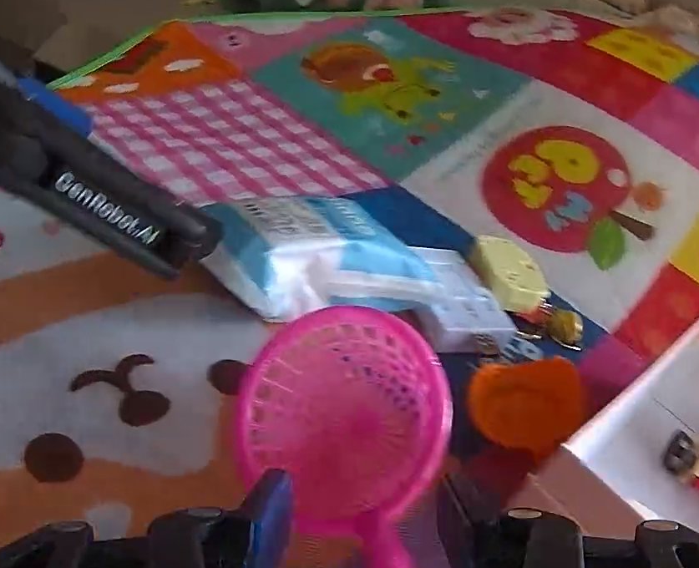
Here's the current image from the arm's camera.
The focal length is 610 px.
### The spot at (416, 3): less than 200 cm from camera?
yes

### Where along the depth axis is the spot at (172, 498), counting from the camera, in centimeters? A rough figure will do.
20 cm

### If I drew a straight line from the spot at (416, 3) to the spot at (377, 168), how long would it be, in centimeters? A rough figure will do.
54 cm

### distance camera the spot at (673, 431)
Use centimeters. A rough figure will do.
32 cm

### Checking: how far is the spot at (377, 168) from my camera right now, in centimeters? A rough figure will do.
50 cm

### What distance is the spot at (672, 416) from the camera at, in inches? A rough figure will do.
13 in

